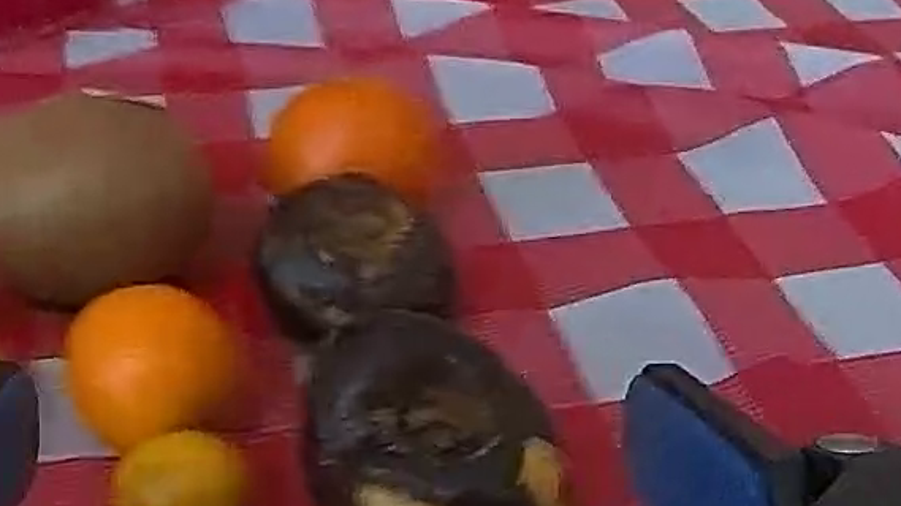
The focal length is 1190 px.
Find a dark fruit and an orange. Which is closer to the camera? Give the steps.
Dark fruit: at (425, 443), depth ≈ 17.8 cm
Orange: at (152, 358), depth ≈ 19.9 cm
Depths: 17.8 < 19.9
Closer: dark fruit
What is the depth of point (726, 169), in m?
0.301
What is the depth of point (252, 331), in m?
0.246
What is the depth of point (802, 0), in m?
0.417
